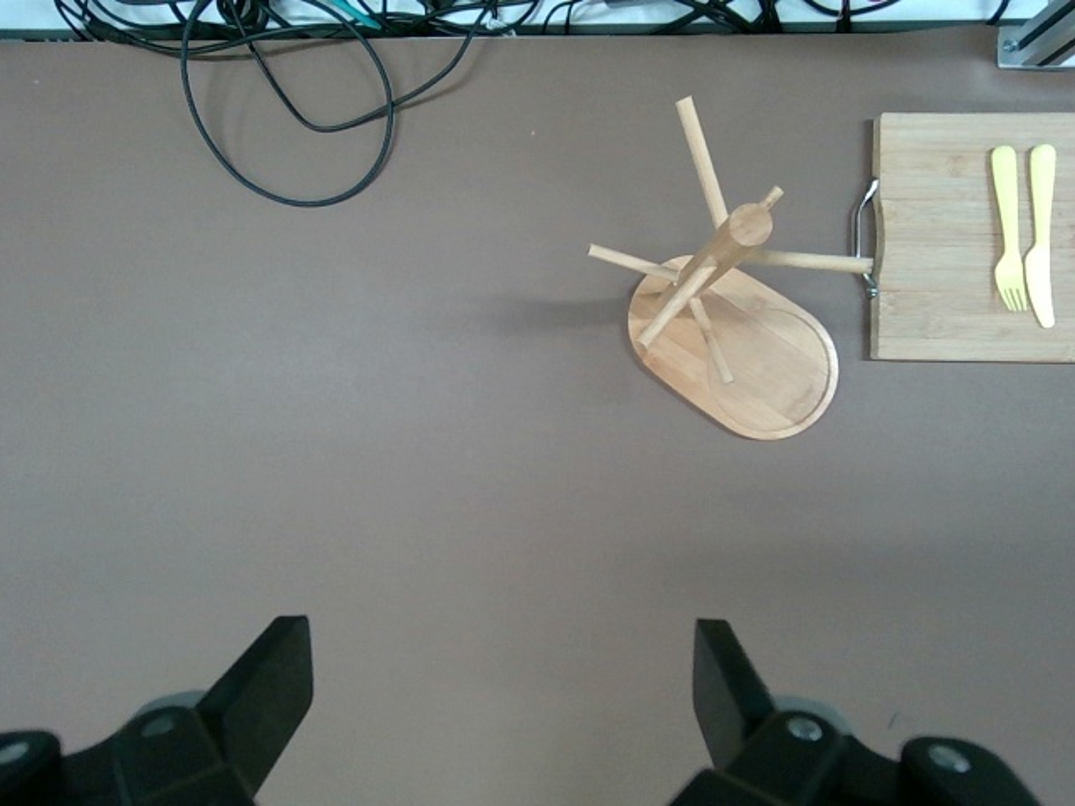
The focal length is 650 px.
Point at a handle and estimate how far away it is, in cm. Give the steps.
Location: (1043, 155)
Edge pixels: (1043, 145), (1043, 244)
Apparent size = 244 - 145 = 99 px
Real size ≈ 9.4 cm
Depth = focal length * real size / apparent size = 650 * 9.4 / 99 = 61.7 cm
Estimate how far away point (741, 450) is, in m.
0.65
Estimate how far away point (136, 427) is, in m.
0.67
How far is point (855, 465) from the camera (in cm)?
64.5
